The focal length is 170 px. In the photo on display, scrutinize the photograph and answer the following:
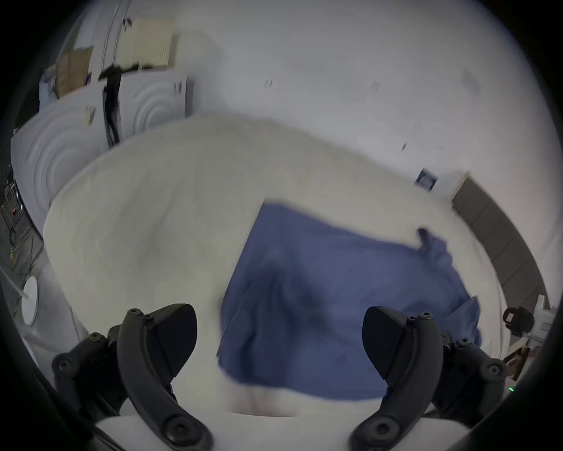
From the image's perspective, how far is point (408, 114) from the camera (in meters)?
0.688

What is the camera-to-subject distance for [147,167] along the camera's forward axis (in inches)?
13.67

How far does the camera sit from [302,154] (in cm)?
60.1

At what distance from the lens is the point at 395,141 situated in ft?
2.742

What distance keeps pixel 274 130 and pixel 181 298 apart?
855mm

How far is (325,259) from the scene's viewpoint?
279mm

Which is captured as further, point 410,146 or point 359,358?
point 410,146

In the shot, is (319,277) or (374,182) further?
(374,182)

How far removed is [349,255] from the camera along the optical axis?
29.6 centimetres

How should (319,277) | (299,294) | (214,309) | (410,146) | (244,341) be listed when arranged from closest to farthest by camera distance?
(244,341) → (214,309) → (299,294) → (319,277) → (410,146)

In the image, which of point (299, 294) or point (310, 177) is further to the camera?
point (310, 177)

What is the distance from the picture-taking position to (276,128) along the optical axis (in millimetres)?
821

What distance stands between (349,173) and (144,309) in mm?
698

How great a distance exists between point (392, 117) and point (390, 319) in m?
1.180

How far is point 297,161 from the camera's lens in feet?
1.733

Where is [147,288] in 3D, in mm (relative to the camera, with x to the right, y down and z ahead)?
(-188, 87, 175)

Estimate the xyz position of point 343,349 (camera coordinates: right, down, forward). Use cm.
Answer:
(8.5, 16.9, 17.8)

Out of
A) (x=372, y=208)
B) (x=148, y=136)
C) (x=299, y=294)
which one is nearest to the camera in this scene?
(x=299, y=294)

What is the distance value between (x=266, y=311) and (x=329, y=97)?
1.114 m

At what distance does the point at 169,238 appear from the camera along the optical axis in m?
0.237

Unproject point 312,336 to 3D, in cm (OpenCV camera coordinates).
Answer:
(4.0, 14.4, 18.7)

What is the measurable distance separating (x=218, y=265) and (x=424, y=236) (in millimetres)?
565

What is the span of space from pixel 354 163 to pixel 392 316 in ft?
2.586
